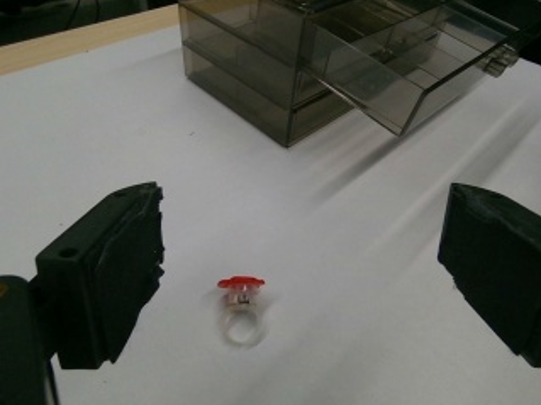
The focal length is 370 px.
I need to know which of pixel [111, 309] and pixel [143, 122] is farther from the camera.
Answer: pixel [143, 122]
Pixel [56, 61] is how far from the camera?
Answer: around 348 mm
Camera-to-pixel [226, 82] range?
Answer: around 303 mm
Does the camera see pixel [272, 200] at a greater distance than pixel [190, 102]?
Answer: nope
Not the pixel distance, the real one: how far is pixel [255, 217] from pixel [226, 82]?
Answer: around 127 mm
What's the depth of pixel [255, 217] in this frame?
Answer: around 243 mm
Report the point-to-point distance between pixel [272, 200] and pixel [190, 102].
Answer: around 131 mm
